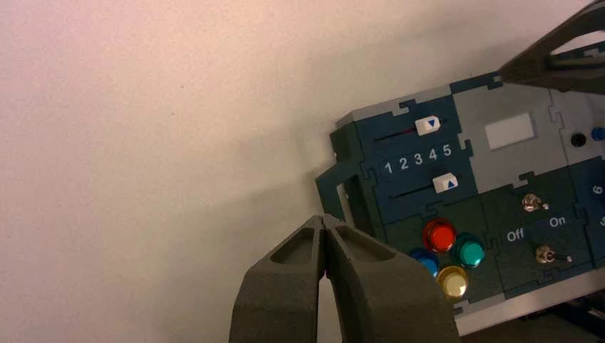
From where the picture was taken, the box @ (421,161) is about 0.29 meters away.
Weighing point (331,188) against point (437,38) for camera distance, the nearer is point (331,188).
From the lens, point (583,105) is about 0.31 meters away.
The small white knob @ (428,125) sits 0.28 meters from the camera.
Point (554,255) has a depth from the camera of 0.30 meters.
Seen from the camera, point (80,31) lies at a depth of 0.34 meters.
